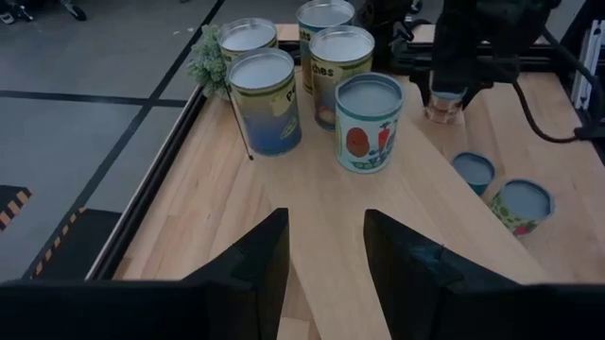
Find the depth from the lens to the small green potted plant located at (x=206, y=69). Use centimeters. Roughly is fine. 56 centimetres
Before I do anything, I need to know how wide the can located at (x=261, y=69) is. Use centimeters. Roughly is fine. 6 centimetres
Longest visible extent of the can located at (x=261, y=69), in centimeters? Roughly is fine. 11 centimetres
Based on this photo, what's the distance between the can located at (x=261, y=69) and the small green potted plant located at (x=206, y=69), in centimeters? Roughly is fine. 31 centimetres
